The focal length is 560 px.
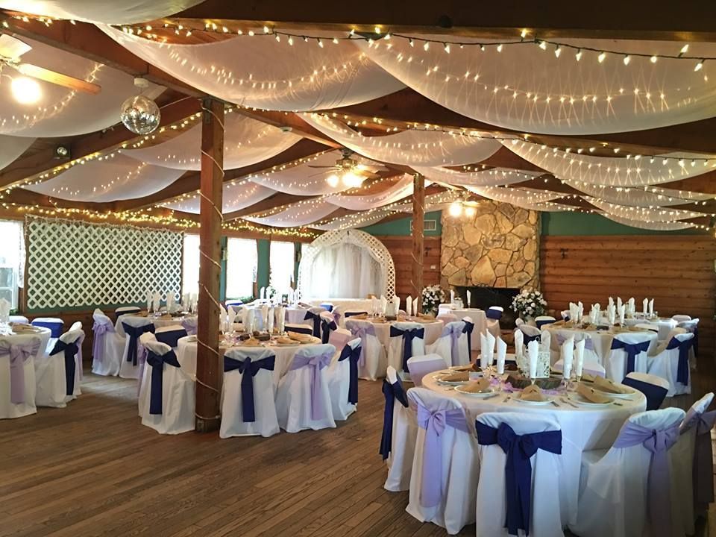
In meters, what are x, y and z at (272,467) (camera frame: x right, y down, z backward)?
(-0.59, 1.37, -3.89)

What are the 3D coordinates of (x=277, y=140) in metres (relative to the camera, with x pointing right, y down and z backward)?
(-0.82, -1.30, -5.73)

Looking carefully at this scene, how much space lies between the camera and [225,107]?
16.3 feet

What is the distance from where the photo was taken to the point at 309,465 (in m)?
3.96

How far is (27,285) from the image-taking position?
24.2 ft

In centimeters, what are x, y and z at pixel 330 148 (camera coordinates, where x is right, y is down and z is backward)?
(-34, -145, -677)

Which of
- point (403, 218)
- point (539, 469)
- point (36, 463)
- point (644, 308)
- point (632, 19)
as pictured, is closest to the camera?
point (632, 19)

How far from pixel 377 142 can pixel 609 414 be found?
294 centimetres

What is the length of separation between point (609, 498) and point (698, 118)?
6.48 feet

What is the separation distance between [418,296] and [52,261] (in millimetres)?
5107

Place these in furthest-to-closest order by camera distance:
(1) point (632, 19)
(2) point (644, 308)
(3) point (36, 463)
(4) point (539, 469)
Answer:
(2) point (644, 308), (3) point (36, 463), (4) point (539, 469), (1) point (632, 19)

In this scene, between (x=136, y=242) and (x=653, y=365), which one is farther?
(x=136, y=242)

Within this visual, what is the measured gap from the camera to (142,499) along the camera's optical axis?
333cm

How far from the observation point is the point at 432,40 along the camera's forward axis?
2.70 m

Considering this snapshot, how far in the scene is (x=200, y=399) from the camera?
15.5 feet

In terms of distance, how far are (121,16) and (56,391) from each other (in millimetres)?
4547

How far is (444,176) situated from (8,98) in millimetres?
4509

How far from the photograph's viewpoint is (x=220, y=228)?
4.87 metres

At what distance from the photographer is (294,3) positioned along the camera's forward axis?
92.5 inches

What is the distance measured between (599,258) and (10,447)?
9875 mm

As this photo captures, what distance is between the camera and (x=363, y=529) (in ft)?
9.89

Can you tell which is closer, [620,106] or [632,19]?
[632,19]
